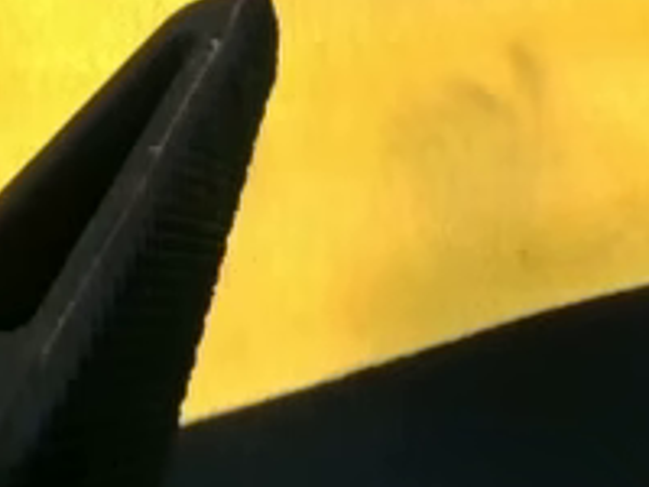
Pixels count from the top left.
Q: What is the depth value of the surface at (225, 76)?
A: 0.114 m from the camera.
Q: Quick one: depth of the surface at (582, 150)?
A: Maybe 0.261 m.
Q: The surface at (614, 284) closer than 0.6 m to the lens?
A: yes
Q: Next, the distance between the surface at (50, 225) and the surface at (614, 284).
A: 0.195 m or so.
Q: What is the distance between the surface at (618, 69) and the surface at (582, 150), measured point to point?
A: Around 0.023 m, point to point.
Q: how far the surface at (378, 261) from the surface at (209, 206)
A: About 0.154 m, straight-line.
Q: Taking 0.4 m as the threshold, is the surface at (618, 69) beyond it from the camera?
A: no
